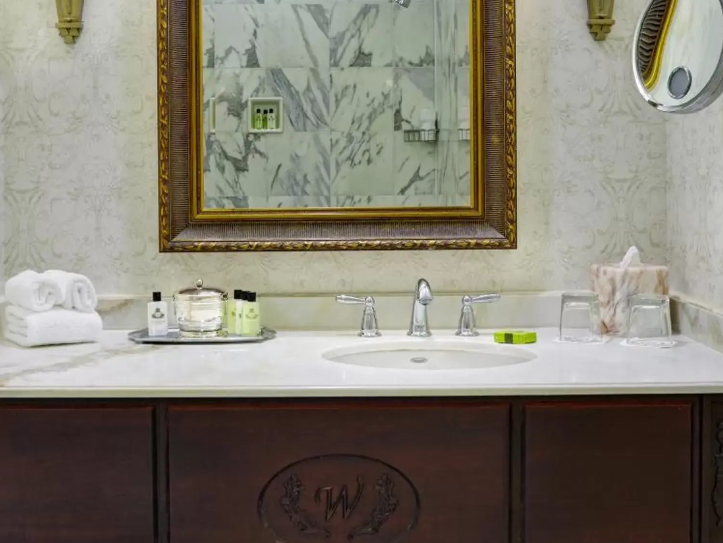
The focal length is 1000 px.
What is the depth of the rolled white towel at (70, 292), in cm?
208.6
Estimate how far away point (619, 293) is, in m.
2.146
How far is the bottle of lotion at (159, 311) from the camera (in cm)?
213.7
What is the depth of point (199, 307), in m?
2.125
